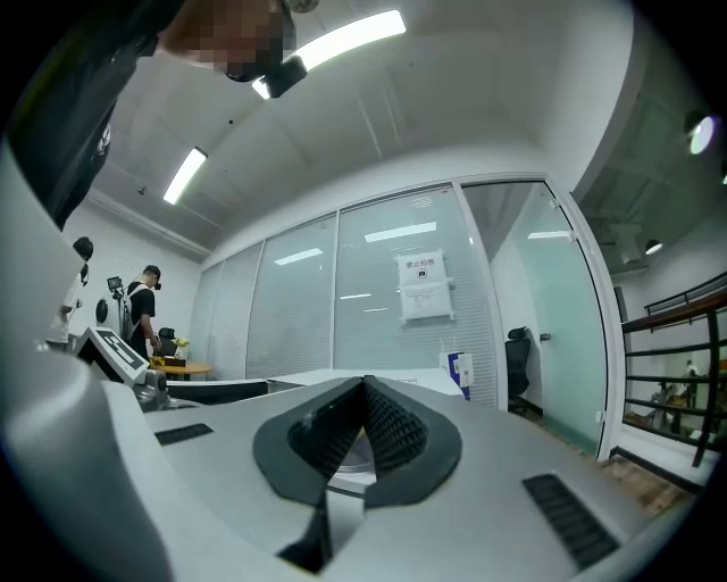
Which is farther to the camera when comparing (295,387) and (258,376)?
(258,376)

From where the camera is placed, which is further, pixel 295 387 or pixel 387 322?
pixel 387 322

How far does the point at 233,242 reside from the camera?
233.3cm

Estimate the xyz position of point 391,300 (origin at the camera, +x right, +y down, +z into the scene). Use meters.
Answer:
(0.184, 0.057, 1.157)

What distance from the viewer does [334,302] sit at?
1.31 metres

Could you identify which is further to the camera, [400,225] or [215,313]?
[215,313]

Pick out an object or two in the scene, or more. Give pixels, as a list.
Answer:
- person (141,314)

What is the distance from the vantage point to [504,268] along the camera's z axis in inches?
43.25

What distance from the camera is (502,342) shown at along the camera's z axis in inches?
32.35

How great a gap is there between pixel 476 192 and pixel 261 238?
2445mm

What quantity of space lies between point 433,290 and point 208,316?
10.061ft

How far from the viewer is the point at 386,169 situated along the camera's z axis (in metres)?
1.54

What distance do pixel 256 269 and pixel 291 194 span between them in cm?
110.6

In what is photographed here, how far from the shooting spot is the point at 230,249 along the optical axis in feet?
7.62

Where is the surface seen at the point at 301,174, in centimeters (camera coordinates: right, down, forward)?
(-89.4, -168.4, 209.6)

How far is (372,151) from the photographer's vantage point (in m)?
1.70

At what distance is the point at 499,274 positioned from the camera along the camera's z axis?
1104 millimetres

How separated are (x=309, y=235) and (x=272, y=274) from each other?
22.89 inches
